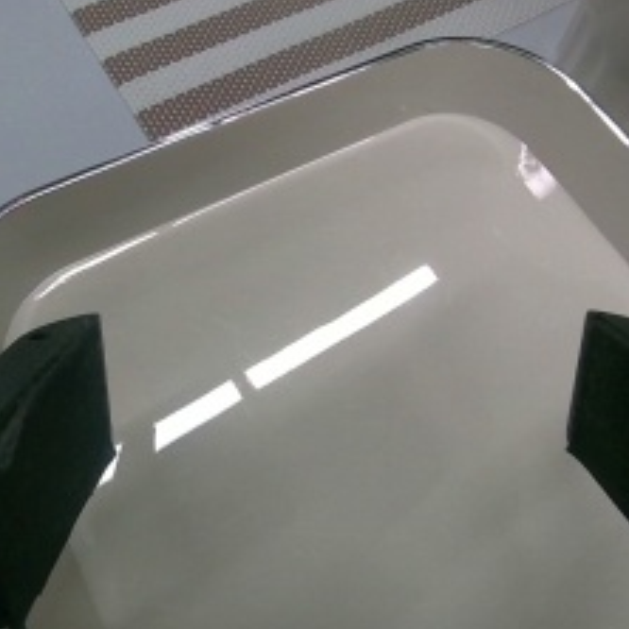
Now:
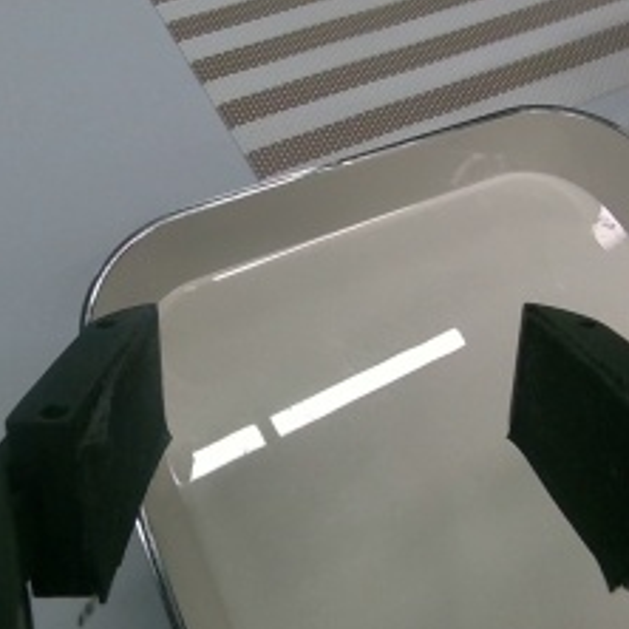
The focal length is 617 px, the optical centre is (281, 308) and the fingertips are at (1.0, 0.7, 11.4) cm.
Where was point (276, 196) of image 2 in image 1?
[158, 160]
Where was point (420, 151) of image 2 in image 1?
[326, 97]
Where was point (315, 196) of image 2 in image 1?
[206, 156]
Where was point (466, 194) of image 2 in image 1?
[379, 141]
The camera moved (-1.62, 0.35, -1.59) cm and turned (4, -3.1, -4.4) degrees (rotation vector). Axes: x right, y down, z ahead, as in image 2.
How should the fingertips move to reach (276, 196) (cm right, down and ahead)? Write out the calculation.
Match in image 1: (158, 160)
Lens distortion: small
Corrected for the turn = (158, 160) rotated by (-4, 3.1, 4.4) degrees = (204, 198)
Disparity in x = 204 - 276 = -72 px
Pixels from centre = 204 - 281 = -77 px
Depth = (focal length × move right - pixels from centre × move ahead) / disparity = (617 × (-1.62) - (-77) × (-1.59)) / (-72) = (-999.54 - 122.43) / (-72) = -1121.97 / (-72) = 15.6 cm
Right of the camera = (x - centre x) × depth / focal length = (276 - 281) × 15.6 / 617 = -0.1 cm
Down from the camera = (y - centre y) × depth / focal length = (196 - 308) × 15.6 / 617 = -2.8 cm
From the fingertips = (right, down, depth) - fingertips = (-0.1, -2.8, 15.6) - (1.0, 0.7, 11.4) = (-1.1, -3.5, 4.2) cm
Would closing now pinch that exact spot? no
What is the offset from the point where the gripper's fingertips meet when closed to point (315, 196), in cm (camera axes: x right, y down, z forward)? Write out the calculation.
Match in image 1: (206, 156)
Lens distortion: small
Corrected for the turn = (206, 156) rotated by (-4, 3.1, 4.4) degrees = (251, 198)
Disparity in x = 251 - 315 = -64 px
Pixels from centre = 251 - 281 = -30 px
Depth = (focal length × move right - pixels from centre × move ahead) / disparity = (617 × (-1.62) - (-30) × (-1.59)) / (-64) = (-999.54 - 47.7) / (-64) = -1047.24 / (-64) = 16.4 cm
Right of the camera = (x - centre x) × depth / focal length = (315 - 281) × 16.4 / 617 = 0.9 cm
Down from the camera = (y - centre y) × depth / focal length = (196 - 308) × 16.4 / 617 = -3.0 cm
From the fingertips = (right, down, depth) - fingertips = (0.9, -3.0, 16.4) - (1.0, 0.7, 11.4) = (-0.1, -3.7, 5.0) cm
Would closing now pinch that exact spot? no
